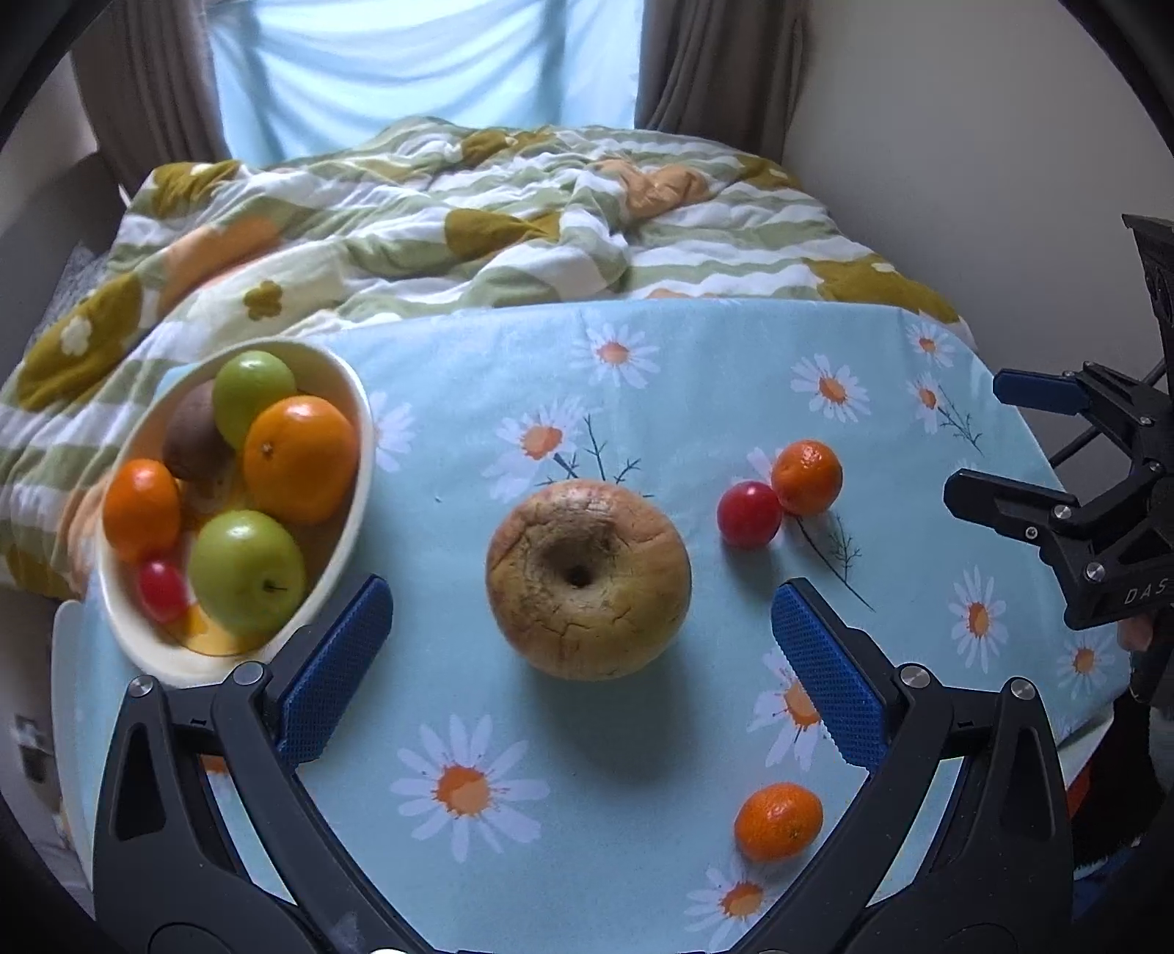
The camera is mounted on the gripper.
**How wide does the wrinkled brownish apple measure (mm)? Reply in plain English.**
Looks like 67 mm.

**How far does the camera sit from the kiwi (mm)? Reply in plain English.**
It's 175 mm away.

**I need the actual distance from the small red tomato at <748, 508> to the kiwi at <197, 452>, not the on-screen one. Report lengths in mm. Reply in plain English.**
About 277 mm, straight-line.

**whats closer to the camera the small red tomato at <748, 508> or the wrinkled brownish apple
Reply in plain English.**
I'd say the wrinkled brownish apple.

